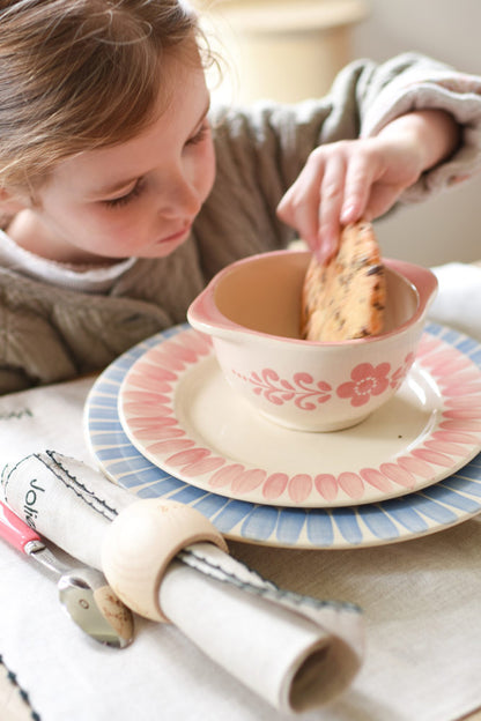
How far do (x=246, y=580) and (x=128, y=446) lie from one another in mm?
203

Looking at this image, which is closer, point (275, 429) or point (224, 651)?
point (224, 651)

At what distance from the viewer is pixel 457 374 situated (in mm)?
591

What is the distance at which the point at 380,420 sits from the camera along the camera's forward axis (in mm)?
553

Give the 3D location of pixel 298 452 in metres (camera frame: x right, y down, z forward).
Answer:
(0.04, 0.07, 0.51)

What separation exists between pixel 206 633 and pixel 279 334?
1.22ft

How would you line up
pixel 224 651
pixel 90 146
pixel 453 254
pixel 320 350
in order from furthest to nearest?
1. pixel 453 254
2. pixel 90 146
3. pixel 320 350
4. pixel 224 651

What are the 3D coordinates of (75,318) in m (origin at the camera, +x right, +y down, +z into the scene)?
(-0.21, -0.05, 0.86)

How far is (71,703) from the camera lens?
359mm

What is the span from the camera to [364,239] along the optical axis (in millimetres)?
536

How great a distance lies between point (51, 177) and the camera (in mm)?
653

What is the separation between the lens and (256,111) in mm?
1056

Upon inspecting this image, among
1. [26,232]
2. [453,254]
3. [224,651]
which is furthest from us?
[453,254]

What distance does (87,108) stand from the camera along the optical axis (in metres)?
0.59

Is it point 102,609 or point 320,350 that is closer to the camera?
point 102,609

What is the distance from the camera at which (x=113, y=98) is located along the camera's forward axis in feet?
1.94

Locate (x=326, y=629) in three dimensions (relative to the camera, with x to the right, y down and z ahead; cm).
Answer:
(4, 13, 32)

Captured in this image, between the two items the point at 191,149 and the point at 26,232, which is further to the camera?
the point at 26,232

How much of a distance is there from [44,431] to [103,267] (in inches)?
13.0

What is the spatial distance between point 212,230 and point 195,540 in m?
0.72

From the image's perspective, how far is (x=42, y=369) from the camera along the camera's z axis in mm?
828

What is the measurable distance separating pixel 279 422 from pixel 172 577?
8.1 inches

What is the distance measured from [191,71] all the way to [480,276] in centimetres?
38
